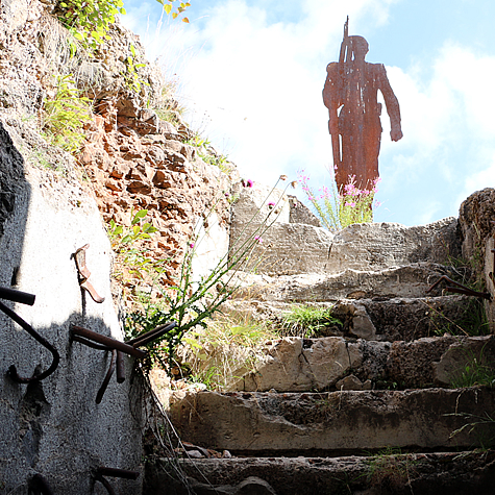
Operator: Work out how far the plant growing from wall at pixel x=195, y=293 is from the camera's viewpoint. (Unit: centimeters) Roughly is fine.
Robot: ~258 cm.
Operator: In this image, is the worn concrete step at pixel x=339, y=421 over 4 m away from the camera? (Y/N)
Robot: N.
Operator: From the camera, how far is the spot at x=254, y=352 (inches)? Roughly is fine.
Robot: ~112 in.
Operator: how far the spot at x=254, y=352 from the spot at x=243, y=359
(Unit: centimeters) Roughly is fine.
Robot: ~6 cm.
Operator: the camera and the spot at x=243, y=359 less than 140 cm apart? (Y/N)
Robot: N.
